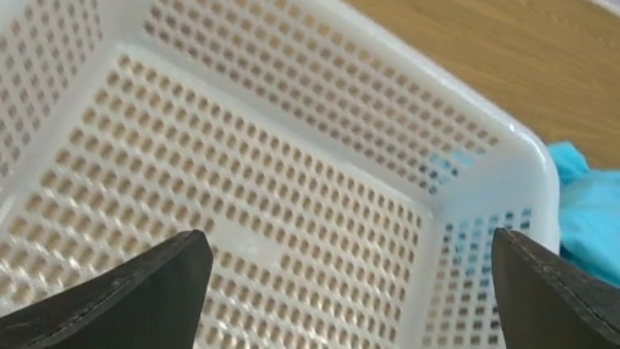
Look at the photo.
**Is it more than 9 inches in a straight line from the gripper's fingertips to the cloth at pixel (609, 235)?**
yes

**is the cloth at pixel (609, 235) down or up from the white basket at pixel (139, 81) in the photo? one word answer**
down

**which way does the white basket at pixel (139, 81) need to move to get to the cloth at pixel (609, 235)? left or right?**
right

